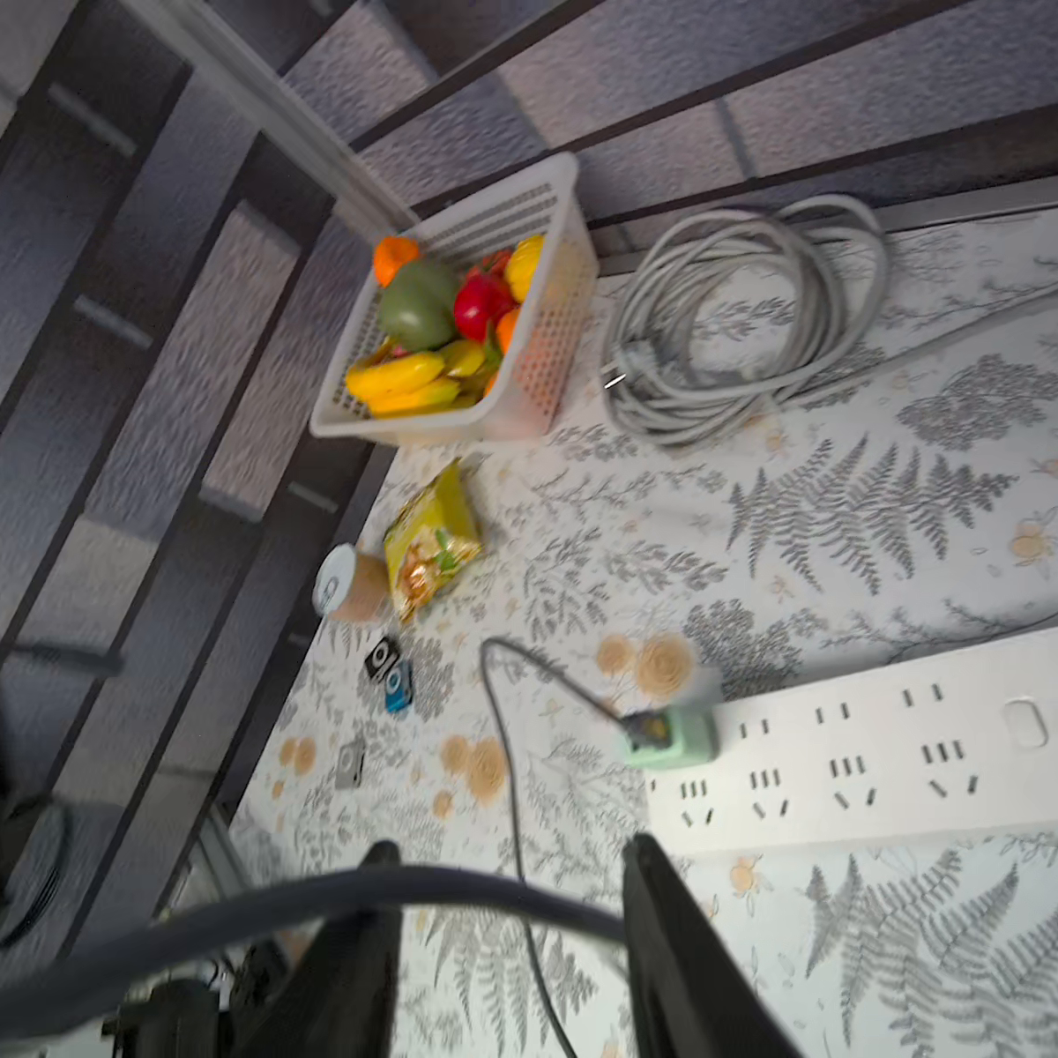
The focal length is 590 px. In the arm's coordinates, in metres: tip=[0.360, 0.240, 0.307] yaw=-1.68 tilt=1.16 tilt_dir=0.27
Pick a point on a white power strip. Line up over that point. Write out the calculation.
White power strip: pixel (994, 736)
Going straight down, the gripper lands at: (509, 871)
Offset right in the picture ≈ 0.060 m
Offset up in the picture ≈ 0.063 m
Picture right, in the arm's axes = (cos(yaw), sin(yaw)) = (cos(-1.68), sin(-1.68)) = (-0.109, -0.994)
Picture up, in the arm's axes = (-sin(yaw), cos(yaw)) = (0.994, -0.109)
Move = offset right × picture right + offset up × picture up = 0.060 × (-0.109, -0.994) + 0.063 × (0.994, -0.109) = (0.056, -0.067) m
Target = tip + move = (0.360, 0.240) + (0.056, -0.067) = (0.416, 0.173) m
Distance to move = √(0.056² + (-0.067)²) = 0.087 m
Already lined up (within 0.02 m)? 0.087 ≥ 0.02, so no
